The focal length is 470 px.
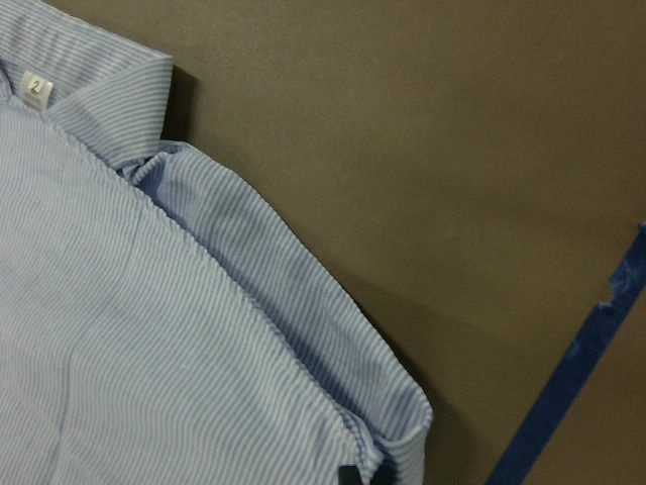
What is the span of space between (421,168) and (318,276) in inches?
2.37

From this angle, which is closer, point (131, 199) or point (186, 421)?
point (186, 421)

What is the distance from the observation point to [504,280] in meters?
0.173

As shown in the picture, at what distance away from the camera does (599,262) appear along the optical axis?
162mm

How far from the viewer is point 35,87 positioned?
0.827 ft

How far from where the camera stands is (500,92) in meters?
0.176

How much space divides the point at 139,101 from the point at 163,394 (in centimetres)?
13.5

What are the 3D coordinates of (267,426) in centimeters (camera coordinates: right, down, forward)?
(-2.1, 6.8, 17.1)

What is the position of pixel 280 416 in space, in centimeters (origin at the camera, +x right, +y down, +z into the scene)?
(-1.6, 6.4, 17.0)

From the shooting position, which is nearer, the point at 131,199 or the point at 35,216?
the point at 131,199

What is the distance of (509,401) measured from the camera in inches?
6.70

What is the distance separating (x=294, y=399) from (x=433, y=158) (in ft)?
0.347

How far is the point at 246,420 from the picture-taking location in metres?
0.176

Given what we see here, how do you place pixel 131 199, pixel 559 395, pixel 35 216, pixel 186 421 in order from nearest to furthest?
1. pixel 559 395
2. pixel 186 421
3. pixel 131 199
4. pixel 35 216

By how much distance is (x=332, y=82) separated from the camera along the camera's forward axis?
0.199m

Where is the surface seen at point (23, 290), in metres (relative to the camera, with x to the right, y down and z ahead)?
(-0.153, 0.025, 0.238)

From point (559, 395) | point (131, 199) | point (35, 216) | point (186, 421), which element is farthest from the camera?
point (35, 216)

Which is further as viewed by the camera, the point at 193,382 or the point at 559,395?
the point at 193,382

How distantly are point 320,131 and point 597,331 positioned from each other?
130mm

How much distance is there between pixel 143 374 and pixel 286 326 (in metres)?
0.066

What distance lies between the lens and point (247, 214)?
0.204 m

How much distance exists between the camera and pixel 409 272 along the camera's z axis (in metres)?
0.185

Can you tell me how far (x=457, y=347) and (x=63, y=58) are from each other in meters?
0.241
